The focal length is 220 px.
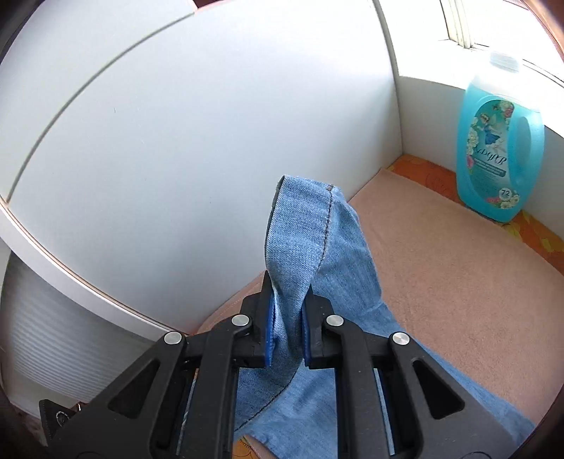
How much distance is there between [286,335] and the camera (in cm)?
9.4

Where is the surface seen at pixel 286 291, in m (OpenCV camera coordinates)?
(0.002, 0.031, 0.096)

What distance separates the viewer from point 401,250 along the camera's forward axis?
300 millimetres

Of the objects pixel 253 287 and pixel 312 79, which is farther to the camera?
pixel 253 287

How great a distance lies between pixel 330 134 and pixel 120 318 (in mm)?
411

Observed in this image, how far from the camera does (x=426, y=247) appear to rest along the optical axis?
284 mm

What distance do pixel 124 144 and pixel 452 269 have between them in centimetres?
43.7

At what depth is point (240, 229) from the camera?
0.295 meters

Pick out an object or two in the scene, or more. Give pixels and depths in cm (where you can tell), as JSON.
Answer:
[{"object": "bottle", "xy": [497, 151]}, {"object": "window", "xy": [465, 31]}, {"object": "desk", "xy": [458, 282], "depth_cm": 22.6}]

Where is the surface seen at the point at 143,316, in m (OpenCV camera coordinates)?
(-0.215, 0.143, 0.264)

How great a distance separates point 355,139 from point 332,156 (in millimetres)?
57

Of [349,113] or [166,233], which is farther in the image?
[349,113]

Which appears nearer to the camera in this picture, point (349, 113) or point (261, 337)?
point (261, 337)

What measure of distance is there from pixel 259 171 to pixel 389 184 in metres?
0.275

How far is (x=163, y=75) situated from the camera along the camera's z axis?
14.7cm

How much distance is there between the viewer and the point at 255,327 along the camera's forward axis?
0.078 m

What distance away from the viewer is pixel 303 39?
0.188 m

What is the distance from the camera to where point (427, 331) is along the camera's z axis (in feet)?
0.685
